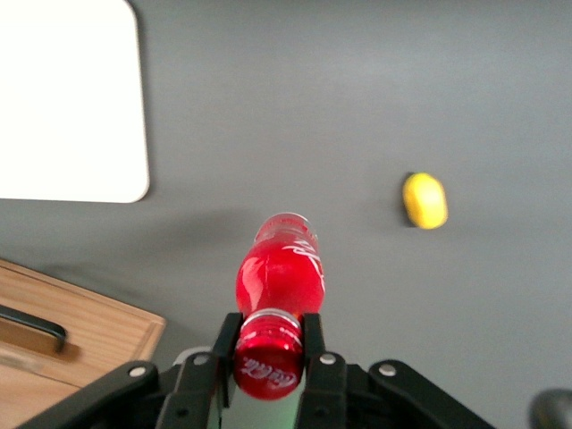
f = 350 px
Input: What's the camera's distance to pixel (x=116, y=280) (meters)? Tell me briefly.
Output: 0.529 meters, roughly.
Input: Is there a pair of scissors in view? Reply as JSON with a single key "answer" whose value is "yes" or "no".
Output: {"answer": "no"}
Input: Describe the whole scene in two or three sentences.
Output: A black gripper reaches in from the bottom of the view, with a red bottle with white lettering between its jaws. A small yellow object lies to the right on a plain grey surface. A white panel with rounded corners fills the upper left, and a wooden item with a dark handle is at the lower left.
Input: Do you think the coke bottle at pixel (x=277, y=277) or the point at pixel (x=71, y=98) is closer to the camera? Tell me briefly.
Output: Should be the coke bottle.
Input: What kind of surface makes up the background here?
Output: It is a plain, smooth grey surface.
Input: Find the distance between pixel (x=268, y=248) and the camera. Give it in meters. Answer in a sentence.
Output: It's about 0.184 meters away.
